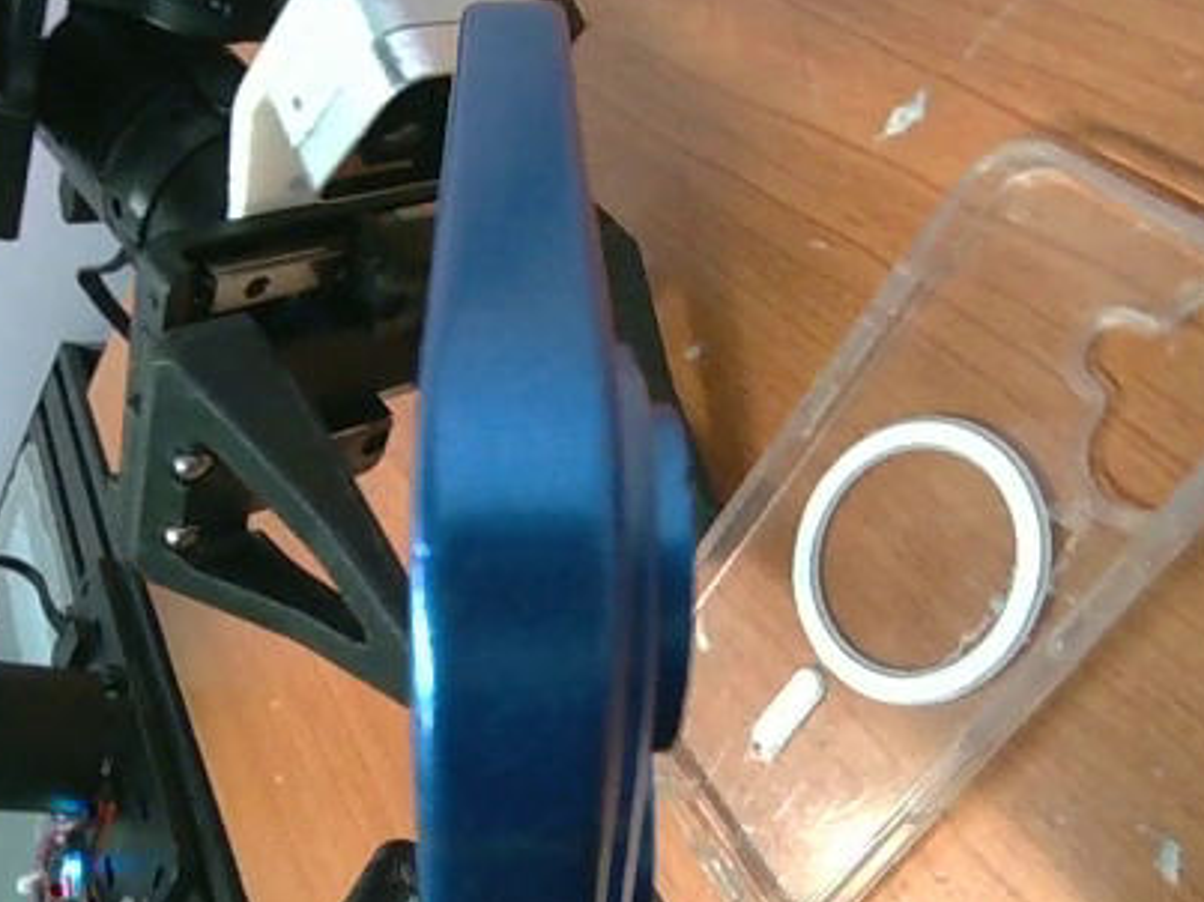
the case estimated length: 15.7 cm
